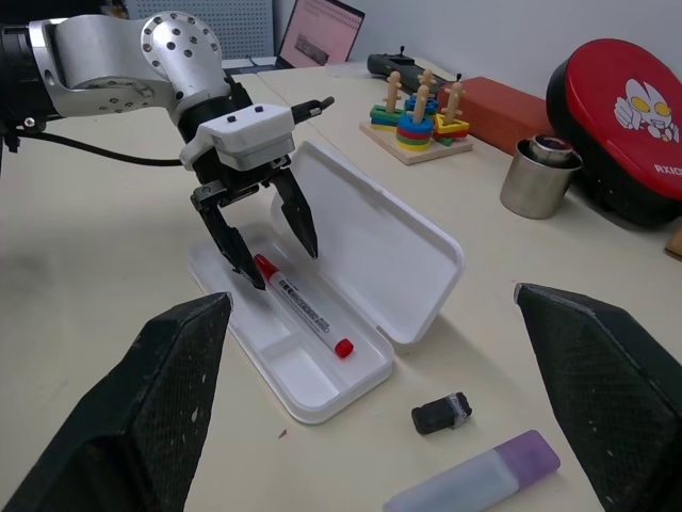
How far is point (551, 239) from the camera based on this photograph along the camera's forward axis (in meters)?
0.48

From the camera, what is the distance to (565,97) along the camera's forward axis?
498 millimetres

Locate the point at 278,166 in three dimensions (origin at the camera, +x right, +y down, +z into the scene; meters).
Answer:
(-0.045, -0.068, 0.317)

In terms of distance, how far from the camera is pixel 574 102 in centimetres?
48.8

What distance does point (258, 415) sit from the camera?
0.28m

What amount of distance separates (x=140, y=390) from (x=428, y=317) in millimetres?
259

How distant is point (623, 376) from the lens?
66 millimetres

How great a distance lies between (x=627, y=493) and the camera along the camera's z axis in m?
0.07

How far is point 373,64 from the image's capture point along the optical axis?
0.81 metres

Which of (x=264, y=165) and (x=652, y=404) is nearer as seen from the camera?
(x=652, y=404)

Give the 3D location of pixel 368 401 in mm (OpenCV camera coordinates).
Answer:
(21, 102, 295)

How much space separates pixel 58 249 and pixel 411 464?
1.171 feet

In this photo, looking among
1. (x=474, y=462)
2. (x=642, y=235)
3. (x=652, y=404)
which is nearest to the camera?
(x=652, y=404)

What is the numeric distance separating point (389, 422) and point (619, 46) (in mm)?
571

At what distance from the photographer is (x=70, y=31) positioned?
274mm

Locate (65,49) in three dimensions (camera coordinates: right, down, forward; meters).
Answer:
(-0.184, -0.140, 0.276)

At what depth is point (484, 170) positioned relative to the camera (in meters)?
0.58

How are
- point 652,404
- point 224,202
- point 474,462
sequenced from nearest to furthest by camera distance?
point 652,404 → point 474,462 → point 224,202

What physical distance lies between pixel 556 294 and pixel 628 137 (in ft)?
1.65

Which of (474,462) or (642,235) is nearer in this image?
(474,462)

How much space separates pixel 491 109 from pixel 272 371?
519 millimetres

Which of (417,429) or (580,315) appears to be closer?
(580,315)

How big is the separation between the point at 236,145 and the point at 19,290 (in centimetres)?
23.9
